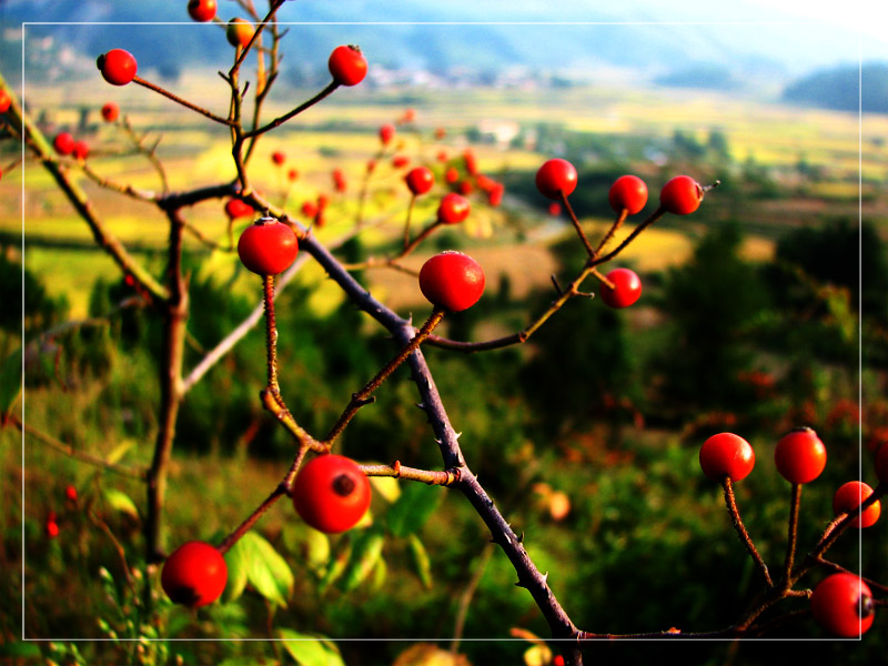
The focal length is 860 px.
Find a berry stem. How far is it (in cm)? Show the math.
Position in the image: (382, 376)
Edges: (323, 443), (443, 310)
Size in pixels = √((443 - 323)² + (443 - 310)²) = 179 px
Actual size ≈ 1.9 cm
Depth = focal length × actual size / size in pixels = 860 × 1.9 / 179 = 9.1 cm
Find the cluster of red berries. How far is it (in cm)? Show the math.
Position in the image: (804, 467)
Edges: (733, 434), (873, 616)
Size in pixels = √((873 - 733)² + (616 - 434)²) = 230 px
Actual size ≈ 2.7 cm
Depth = focal length × actual size / size in pixels = 860 × 2.7 / 230 = 10.1 cm
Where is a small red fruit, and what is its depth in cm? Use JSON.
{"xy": [331, 493], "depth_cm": 8.5}
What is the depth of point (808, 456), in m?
0.10
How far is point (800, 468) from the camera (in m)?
0.10
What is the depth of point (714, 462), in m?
0.11
